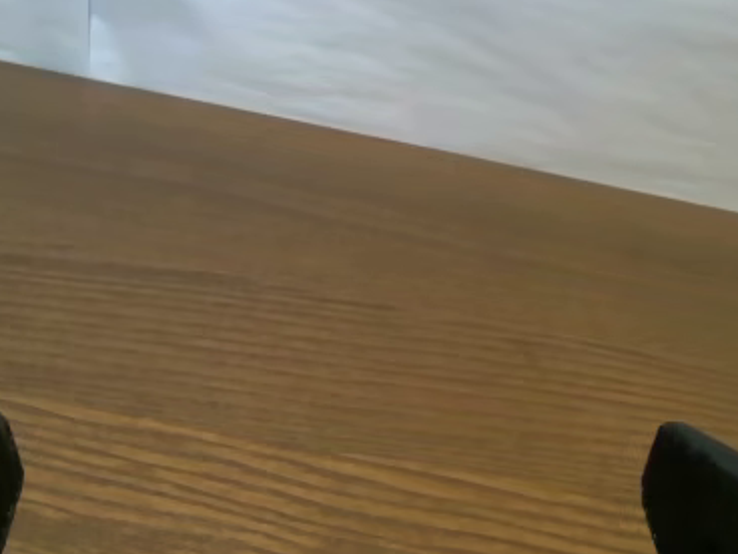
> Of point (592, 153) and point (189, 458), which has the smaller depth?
Point (189, 458)
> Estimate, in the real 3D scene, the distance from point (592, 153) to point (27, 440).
54.7 centimetres
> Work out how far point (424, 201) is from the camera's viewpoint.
54.4 centimetres
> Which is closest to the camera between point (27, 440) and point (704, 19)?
Point (27, 440)
